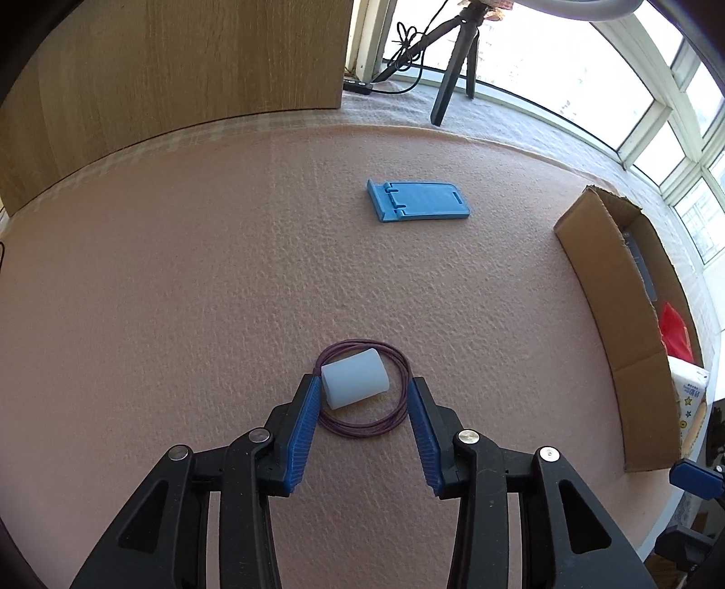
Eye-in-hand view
Which is farther away in this picture, the spot at pixel column 259, row 112 or the pale blue-white cylinder at column 355, row 378?
=> spot at pixel column 259, row 112
Which is farther away in this picture, the spot at pixel column 369, row 285 or the spot at pixel column 225, row 453?
=> spot at pixel column 369, row 285
Which is farther away in this picture, the spot at pixel column 285, row 422 or the spot at pixel column 261, row 220?
=> spot at pixel column 261, row 220
